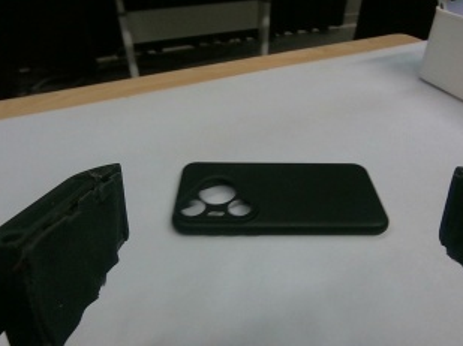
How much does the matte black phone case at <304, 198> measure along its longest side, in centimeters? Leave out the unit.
15.9
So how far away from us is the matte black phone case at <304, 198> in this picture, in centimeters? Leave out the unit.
25.9
